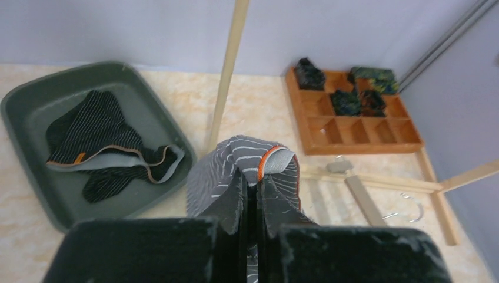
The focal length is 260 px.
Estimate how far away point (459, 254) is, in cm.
59.5
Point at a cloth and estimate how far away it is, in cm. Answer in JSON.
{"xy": [260, 157], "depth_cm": 13.2}
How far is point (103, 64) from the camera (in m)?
0.559
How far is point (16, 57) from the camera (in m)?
0.574
